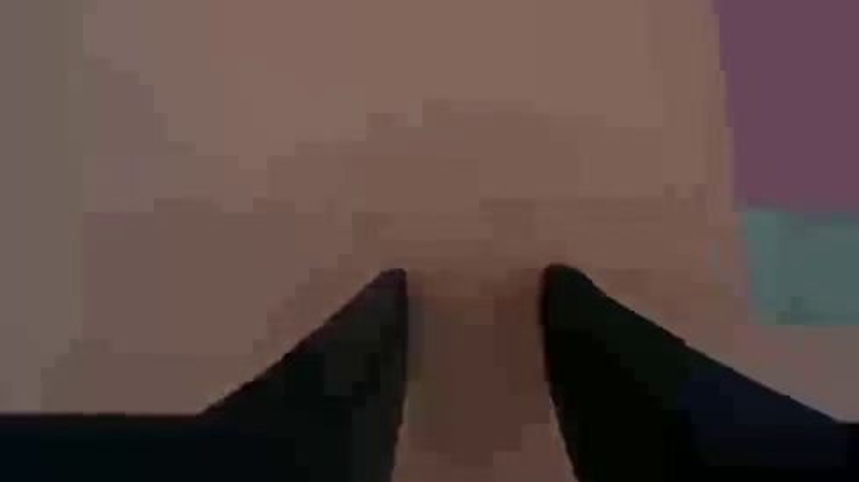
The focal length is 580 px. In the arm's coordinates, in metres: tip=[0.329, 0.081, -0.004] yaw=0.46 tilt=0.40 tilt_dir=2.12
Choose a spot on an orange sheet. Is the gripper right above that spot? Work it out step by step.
Orange sheet: pixel (372, 101)
Where the gripper would land: (464, 286)
Gap right in the picture: about -0.018 m
Gap up in the picture: about 0.037 m
Picture right, in the arm's axes = (cos(yaw), sin(yaw)) = (cos(0.46), sin(0.46)) = (0.896, 0.444)
Picture up, in the arm's axes = (-sin(yaw), cos(yaw)) = (-0.444, 0.896)
Move = gap right * picture right + gap up * picture up = -0.018 * (0.896, 0.444) + 0.037 * (-0.444, 0.896) = (-0.033, 0.025) m
Goal = tip + move = (0.329, 0.081) + (-0.033, 0.025) = (0.296, 0.106) m
Length of the move = sqrt((-0.033)^2 + 0.025^2) = 0.041 m
Lined up (within 0.02 m)? 0.041 >= 0.02, so no
